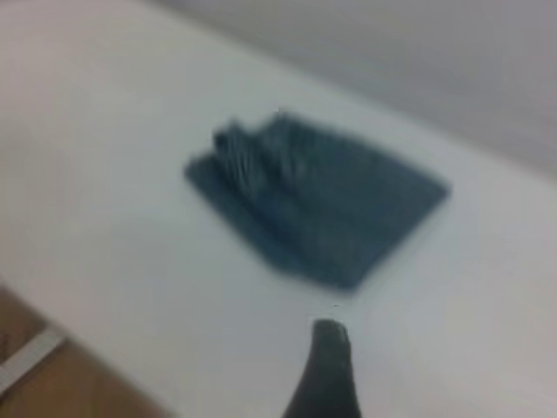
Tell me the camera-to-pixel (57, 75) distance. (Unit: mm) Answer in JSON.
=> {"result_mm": 825}
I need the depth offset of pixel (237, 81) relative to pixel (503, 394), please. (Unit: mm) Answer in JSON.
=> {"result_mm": 343}
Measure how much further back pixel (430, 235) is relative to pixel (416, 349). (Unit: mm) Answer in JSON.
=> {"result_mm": 108}
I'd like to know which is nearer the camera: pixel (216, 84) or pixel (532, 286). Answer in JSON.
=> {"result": "pixel (532, 286)"}
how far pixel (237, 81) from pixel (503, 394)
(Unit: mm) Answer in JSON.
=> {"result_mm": 592}
